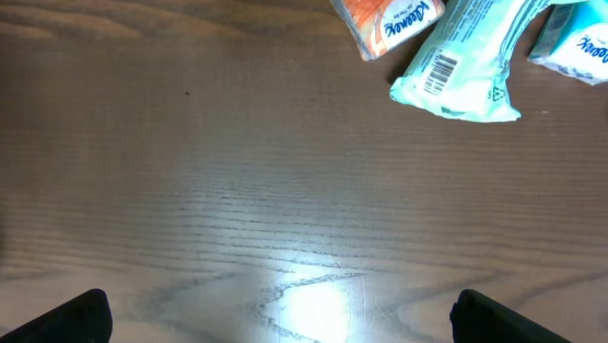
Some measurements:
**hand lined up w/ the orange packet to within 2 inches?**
No.

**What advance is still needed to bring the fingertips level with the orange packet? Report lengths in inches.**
6.4 inches.

